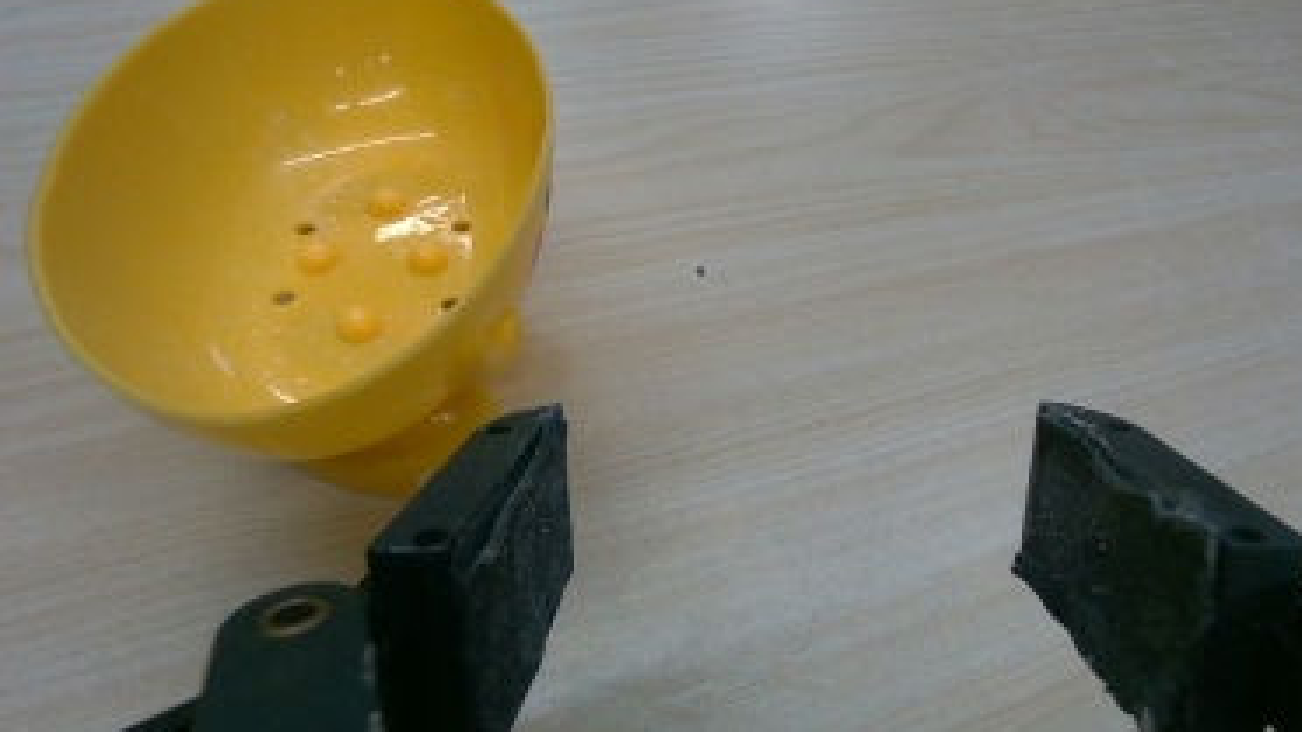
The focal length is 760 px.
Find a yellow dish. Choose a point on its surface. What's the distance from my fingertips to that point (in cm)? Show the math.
Where the fingertips would meet: at (807, 450), depth ≈ 11.4 cm
Yellow dish: at (292, 215), depth ≈ 15.4 cm
Ahead = object depth - fingertip depth = 15.4 - 11.4 = 4.0 cm
Right of the fingertips ≈ -10.2 cm
Down from the fingertips ≈ -4.5 cm
Distance = sqrt(ahead^2 + right^2 + down^2) = sqrt(4.0^2 + (-10.2)^2 + (-4.5)^2) = 11.8 cm
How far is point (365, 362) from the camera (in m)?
0.139
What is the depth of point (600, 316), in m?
0.185
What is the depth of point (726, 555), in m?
0.151
